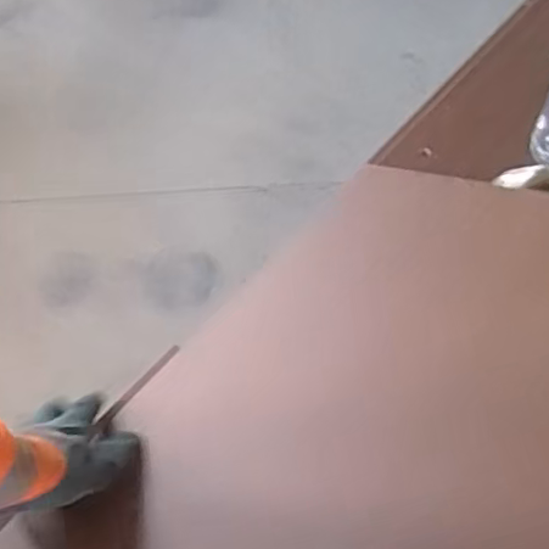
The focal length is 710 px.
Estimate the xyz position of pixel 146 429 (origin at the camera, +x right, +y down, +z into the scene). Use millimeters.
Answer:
(-108, 131, 596)

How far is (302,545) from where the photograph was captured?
47.5 cm

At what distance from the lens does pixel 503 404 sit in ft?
1.62

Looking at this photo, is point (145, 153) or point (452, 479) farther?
point (145, 153)

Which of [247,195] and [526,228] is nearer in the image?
[526,228]

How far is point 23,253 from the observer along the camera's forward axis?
1.69m

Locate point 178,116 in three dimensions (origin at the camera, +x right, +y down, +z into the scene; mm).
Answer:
(-256, -422, 1914)

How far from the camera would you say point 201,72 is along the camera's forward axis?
201.0 cm

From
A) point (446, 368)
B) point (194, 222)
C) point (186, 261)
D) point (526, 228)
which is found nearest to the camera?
point (446, 368)

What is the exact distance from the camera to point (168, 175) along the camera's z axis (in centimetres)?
171.7

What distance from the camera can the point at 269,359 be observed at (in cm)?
60.8

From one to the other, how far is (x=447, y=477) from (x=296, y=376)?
0.526 feet

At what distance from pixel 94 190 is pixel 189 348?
3.761 ft

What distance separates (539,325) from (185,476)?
29.7 centimetres

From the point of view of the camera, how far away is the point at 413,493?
0.47 metres

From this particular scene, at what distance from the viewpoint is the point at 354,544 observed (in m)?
0.46

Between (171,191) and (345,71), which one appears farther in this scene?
(345,71)

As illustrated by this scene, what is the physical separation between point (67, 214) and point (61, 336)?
365 millimetres

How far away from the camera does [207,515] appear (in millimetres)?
521

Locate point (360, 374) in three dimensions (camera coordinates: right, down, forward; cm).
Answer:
(7.0, 8.0, 56.3)

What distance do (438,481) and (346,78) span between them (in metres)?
1.64

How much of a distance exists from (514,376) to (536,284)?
8.6 cm

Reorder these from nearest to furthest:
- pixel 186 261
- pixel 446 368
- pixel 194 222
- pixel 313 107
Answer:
pixel 446 368, pixel 186 261, pixel 194 222, pixel 313 107
